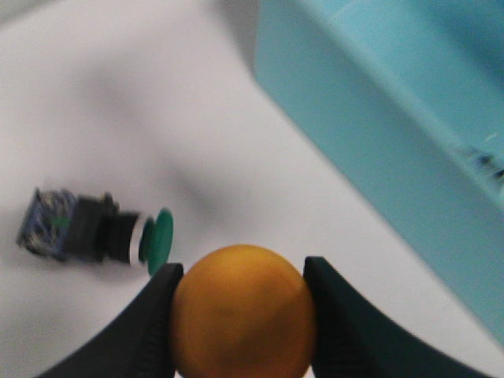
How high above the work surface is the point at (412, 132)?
91 millimetres.
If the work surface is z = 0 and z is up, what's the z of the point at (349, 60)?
95 millimetres.
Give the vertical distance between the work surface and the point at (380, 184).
32 millimetres.
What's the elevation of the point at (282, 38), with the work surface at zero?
66 millimetres.
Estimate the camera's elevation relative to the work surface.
251 millimetres.
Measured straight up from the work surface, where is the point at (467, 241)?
58 millimetres.
